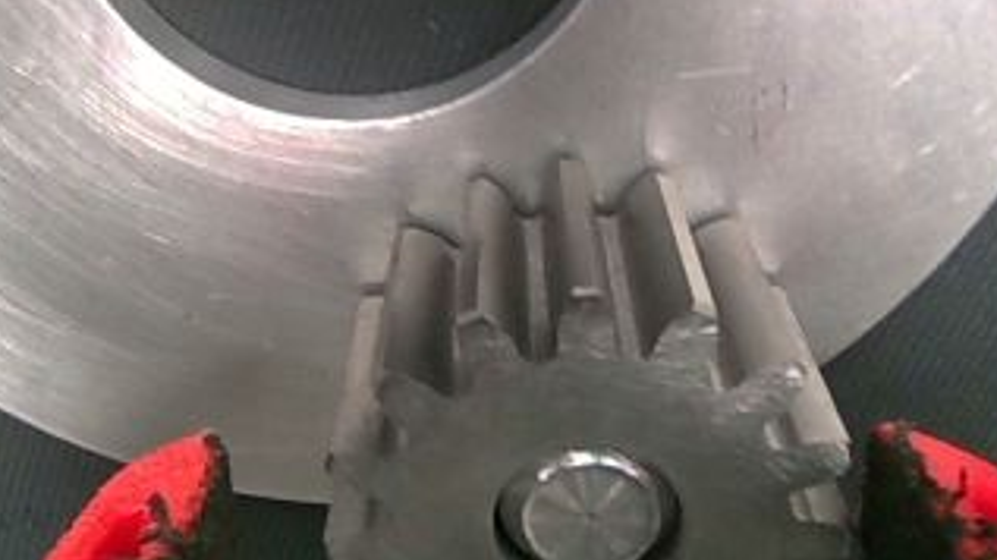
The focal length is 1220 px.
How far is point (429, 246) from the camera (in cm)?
10.9
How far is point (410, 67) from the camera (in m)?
0.12
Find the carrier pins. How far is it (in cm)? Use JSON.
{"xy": [570, 514], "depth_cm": 9.1}
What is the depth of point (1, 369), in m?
0.13
